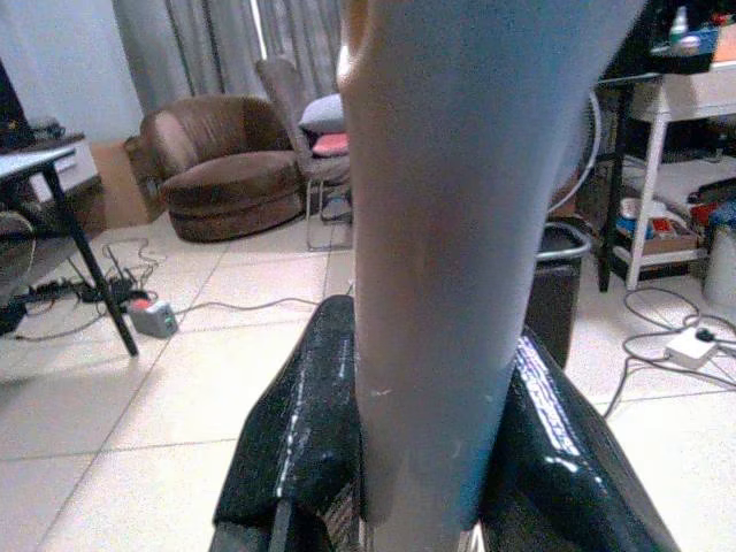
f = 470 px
the spot at (570, 250) depth estimate (centimeters)	108
the spot at (656, 404) z distance from camera (centimeters)	103
the spot at (174, 447) range from camera (centimeters)	103
lens-to-spot at (679, 113) distance (centimeters)	121
camera-to-spot at (620, 388) distance (centimeters)	108
3D distance between the spot at (391, 472) and the spot at (620, 388) (centimeters)	118
